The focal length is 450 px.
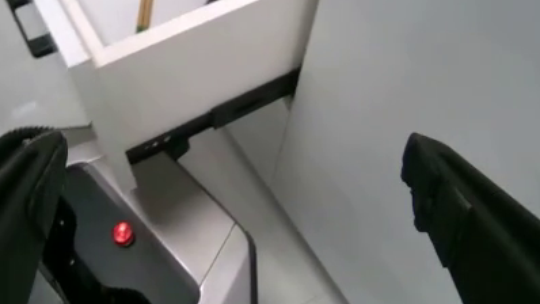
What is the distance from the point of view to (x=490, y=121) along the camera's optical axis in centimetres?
29.8

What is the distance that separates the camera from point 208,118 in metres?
0.464

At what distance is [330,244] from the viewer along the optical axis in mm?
637

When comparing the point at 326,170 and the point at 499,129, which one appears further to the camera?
the point at 326,170

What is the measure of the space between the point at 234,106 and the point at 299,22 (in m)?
0.111

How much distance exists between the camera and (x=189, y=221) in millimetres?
547

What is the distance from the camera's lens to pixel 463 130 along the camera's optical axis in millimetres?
321

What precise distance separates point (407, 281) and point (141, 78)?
1.158 ft

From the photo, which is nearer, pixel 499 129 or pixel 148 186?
pixel 499 129

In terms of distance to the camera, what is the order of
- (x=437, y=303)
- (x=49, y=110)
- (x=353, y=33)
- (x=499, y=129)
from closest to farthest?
(x=499, y=129) → (x=353, y=33) → (x=437, y=303) → (x=49, y=110)

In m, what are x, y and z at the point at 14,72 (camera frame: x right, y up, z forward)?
(-0.556, 0.174, 0.889)

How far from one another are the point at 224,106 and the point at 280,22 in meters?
0.108

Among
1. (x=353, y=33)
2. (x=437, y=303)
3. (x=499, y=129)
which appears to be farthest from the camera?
(x=437, y=303)

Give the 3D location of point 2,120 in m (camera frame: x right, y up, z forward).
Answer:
(-0.553, 0.066, 0.840)

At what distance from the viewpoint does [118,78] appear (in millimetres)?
338

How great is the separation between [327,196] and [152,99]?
0.271m

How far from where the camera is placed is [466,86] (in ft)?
0.984

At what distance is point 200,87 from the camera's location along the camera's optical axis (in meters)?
0.415

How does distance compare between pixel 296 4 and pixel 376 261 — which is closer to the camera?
pixel 296 4

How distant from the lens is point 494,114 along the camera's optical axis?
0.293m

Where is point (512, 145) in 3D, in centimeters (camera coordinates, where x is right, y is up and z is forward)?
(14.7, 0.4, 29.3)

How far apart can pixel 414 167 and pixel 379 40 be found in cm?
24.5

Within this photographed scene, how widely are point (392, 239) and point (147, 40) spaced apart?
0.317 metres
